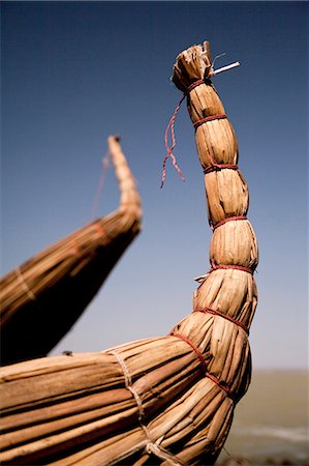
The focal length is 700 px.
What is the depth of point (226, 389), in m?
3.977
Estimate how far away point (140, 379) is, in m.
3.663
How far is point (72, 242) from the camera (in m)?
3.146
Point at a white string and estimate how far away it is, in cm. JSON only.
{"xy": [25, 285], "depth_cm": 309.0}
